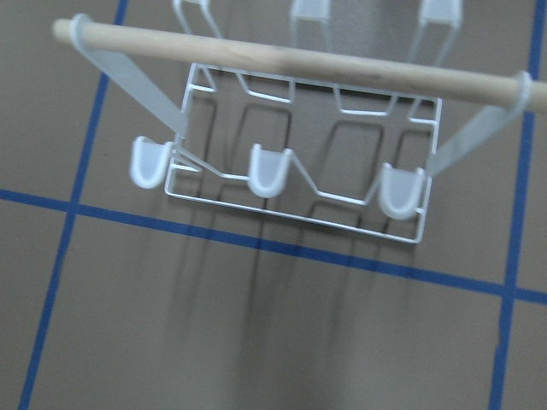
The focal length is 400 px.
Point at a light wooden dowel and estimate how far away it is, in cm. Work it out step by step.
Location: (408, 79)
Endpoints: (84, 35), (516, 93)
Size in the image = √((516 − 84)² + (93 − 35)²) = 436 px
Physical size ≈ 21.1 cm
Depth = focal length × physical size ÷ size in the image = 400 × 21.1 ÷ 436 = 19.4 cm
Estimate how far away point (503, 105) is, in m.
0.180
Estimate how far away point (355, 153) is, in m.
0.360
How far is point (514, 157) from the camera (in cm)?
34.6
